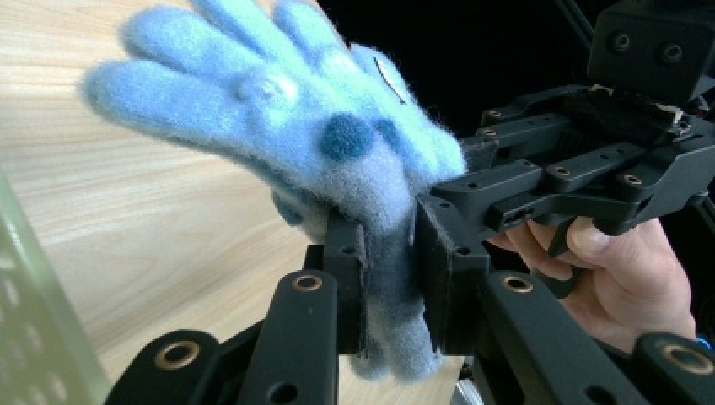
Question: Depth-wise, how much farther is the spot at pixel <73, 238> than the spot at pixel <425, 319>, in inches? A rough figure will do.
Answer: 4

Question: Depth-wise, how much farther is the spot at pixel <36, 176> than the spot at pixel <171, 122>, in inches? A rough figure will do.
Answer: 4

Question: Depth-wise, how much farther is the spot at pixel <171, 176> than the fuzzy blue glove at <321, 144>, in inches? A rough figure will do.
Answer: 6

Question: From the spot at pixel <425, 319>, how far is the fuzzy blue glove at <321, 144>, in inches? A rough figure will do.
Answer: 2

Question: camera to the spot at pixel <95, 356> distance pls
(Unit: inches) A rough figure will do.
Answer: 4

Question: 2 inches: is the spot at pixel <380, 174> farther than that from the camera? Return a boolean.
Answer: true

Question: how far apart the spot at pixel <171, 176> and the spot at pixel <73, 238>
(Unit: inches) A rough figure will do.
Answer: 3

